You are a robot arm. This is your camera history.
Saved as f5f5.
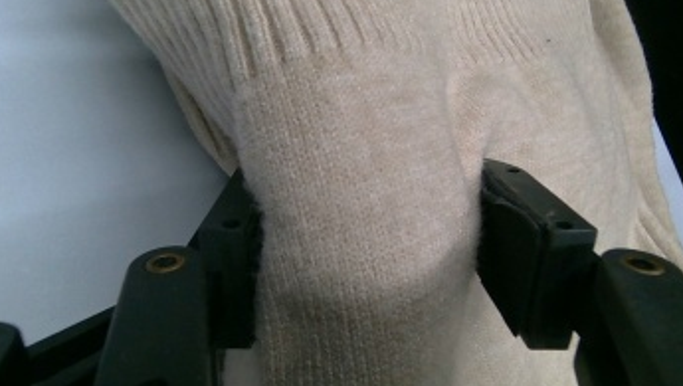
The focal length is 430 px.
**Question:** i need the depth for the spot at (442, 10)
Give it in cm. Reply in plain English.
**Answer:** The estimated depth of the spot at (442, 10) from the camera is 9.5 centimeters.

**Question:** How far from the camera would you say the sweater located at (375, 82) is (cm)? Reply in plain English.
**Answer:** The sweater located at (375, 82) is at a depth of 7.4 centimeters.

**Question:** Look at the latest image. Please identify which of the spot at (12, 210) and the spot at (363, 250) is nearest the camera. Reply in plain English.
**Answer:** Checking the spot at (12, 210) against the spot at (363, 250), the one with less depth is the spot at (363, 250).

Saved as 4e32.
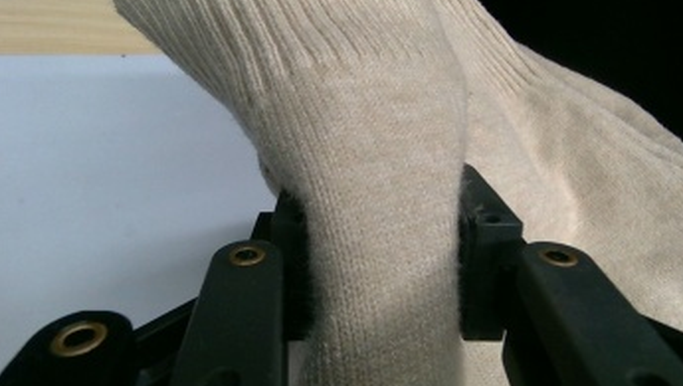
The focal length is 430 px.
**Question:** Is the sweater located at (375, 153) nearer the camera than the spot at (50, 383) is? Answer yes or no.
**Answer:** no

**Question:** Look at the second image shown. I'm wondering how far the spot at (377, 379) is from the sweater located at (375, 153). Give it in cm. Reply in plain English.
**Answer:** Going straight from the sweater located at (375, 153) to the spot at (377, 379) covers 4.5 centimeters.

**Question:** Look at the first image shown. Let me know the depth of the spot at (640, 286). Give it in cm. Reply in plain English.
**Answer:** From the look of it, the spot at (640, 286) is 6.2 centimeters from the camera.

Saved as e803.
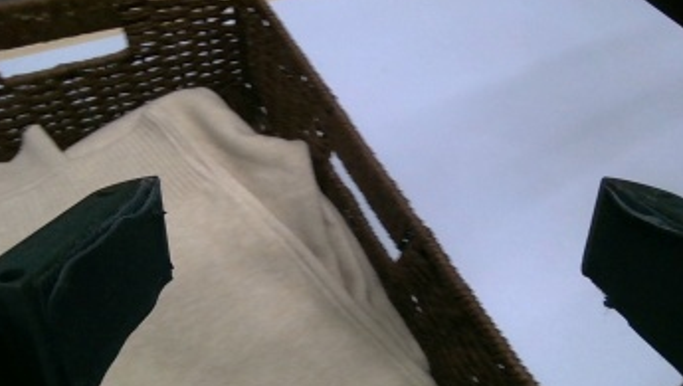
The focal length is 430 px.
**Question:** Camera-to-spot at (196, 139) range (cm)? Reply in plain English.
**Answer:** The z-distance from the camera to the spot at (196, 139) is 28.2 centimeters.

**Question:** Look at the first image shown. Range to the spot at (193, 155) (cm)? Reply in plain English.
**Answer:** The spot at (193, 155) sits 11.3 centimeters from the camera.

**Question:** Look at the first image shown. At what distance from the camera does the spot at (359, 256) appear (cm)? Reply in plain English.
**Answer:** From where the picture was taken, the spot at (359, 256) is about 6.8 centimeters away.

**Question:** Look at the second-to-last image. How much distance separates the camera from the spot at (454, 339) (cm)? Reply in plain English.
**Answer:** The spot at (454, 339) is at a depth of 8.8 centimeters.

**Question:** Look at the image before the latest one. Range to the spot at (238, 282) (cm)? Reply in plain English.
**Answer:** The camera's distance to the spot at (238, 282) comes out to 7.1 centimeters.

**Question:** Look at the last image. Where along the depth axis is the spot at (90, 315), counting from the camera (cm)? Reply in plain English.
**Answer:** From where the picture was taken, the spot at (90, 315) is about 6.7 centimeters away.

